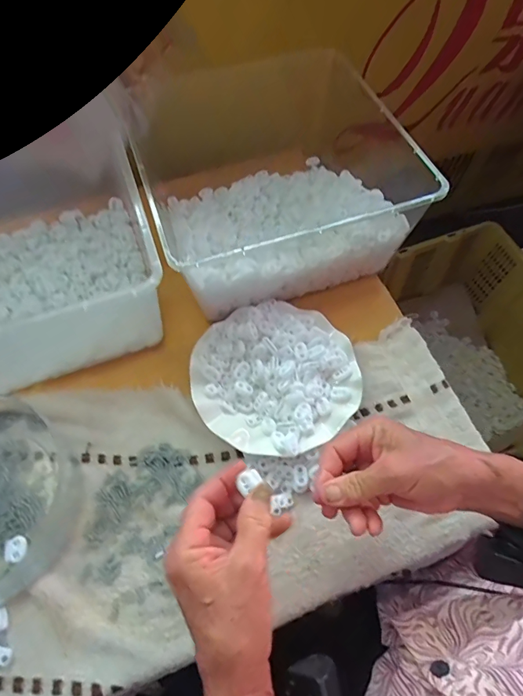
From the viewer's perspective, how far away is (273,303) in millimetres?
495

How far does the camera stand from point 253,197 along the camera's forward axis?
0.584 meters

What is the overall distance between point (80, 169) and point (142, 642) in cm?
59.8

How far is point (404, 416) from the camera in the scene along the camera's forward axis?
0.450 m

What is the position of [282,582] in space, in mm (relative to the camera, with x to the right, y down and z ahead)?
(19, 220, 380)

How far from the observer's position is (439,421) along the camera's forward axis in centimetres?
44.7

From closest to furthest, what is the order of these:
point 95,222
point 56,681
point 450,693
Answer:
1. point 450,693
2. point 56,681
3. point 95,222

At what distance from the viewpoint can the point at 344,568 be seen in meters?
0.384

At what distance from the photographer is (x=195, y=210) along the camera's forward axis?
569 millimetres

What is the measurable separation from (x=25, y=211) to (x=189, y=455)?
44.9cm

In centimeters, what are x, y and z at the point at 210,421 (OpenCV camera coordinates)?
(-5.4, 7.8, 43.0)

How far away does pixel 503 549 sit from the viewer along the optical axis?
1.043 ft

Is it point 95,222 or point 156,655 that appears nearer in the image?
point 156,655

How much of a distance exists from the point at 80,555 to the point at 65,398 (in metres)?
0.169

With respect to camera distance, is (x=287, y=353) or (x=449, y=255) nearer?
(x=287, y=353)

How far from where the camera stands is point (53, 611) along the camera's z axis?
1.217 ft

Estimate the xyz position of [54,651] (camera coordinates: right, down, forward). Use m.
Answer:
(-0.183, 0.268, 0.358)

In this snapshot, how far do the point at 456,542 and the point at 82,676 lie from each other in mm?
358

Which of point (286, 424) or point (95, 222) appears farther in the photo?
point (95, 222)

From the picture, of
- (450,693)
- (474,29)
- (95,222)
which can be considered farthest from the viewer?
(474,29)

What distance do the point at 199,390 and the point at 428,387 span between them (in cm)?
26.1

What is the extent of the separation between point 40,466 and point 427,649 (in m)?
0.398

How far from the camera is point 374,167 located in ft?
2.583
